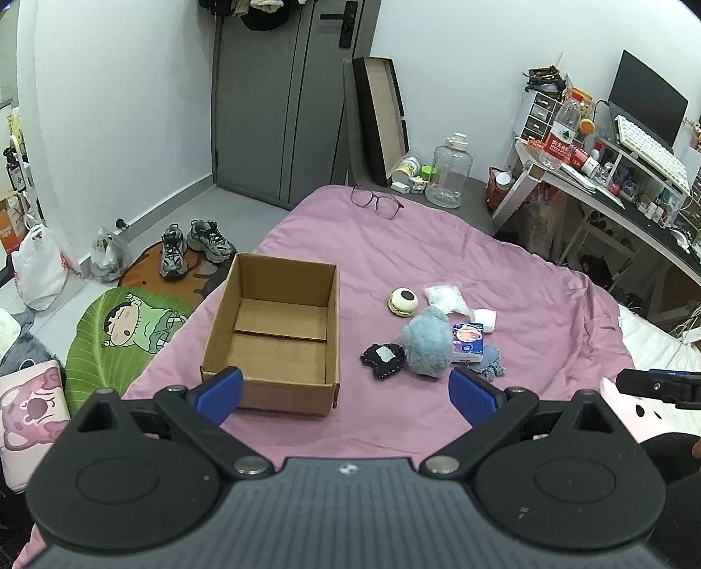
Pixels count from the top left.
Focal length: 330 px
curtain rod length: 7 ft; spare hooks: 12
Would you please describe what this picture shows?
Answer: A robot's two-armed setup with blue-tipped grippers faces a pink-purple bedspread holding an open cardboard box, a pair of glasses and a cluster of small items, with a door and a cluttered desk behind.
Compute the depth of the blue-grey plush seen at (427, 342) in camera coordinates. Reply in plain English.
Answer: Estimated at 0.442m.
What's the depth to the cartoon mat seen at (132, 333)? Reply in plain English.
Answer: 0.942m from the camera.
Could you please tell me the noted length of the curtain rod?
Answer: The curtain rod is noted as 7 ft long.
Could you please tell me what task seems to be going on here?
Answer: Probably packing small items into a box
